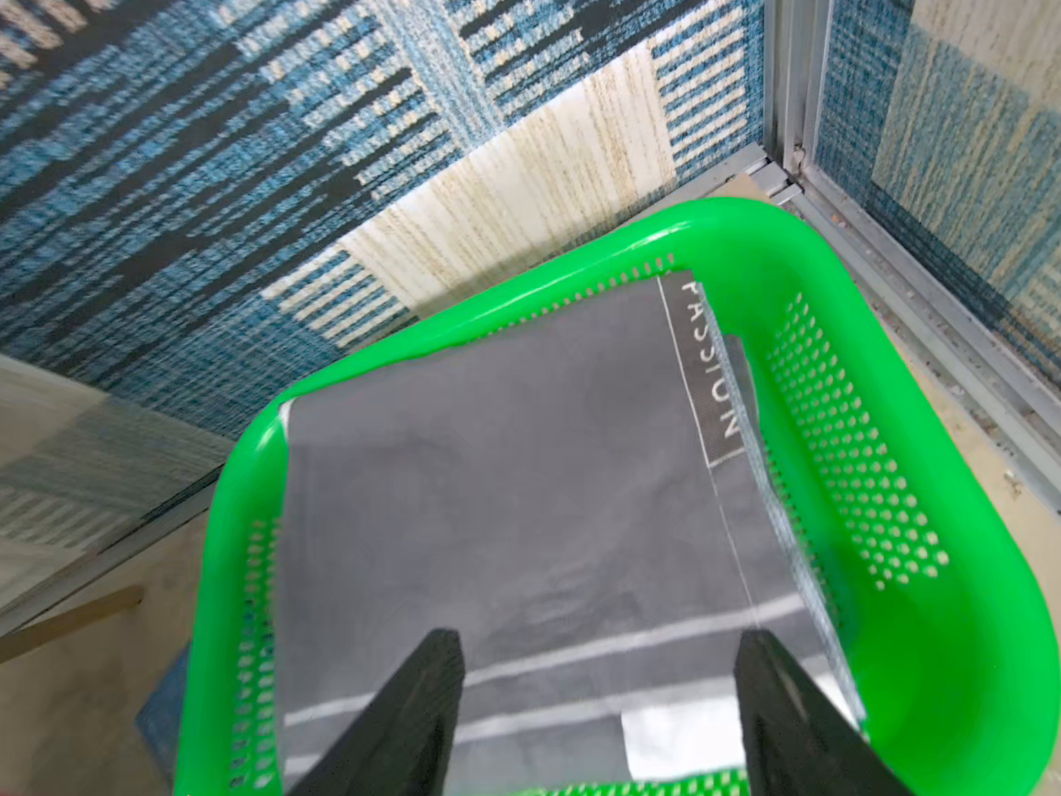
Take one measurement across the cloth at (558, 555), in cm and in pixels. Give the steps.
True size ≈ 25.8 cm
Opposite edges: (275, 654), (758, 486)
Size in the image = √((758 − 275)² + (654 − 486)²) = 511 px
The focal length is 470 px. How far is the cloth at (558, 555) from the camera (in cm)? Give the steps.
Distance from the camera = focal length × true size ÷ size in the image = 470 × 25.8 ÷ 511 = 23.7 cm
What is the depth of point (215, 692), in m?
0.242
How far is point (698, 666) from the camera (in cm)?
19.1
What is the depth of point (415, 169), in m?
0.316
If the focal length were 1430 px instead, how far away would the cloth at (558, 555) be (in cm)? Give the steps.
Distance from the camera = focal length × true size ÷ size in the image = 1430 × 25.8 ÷ 511 = 72.2 cm
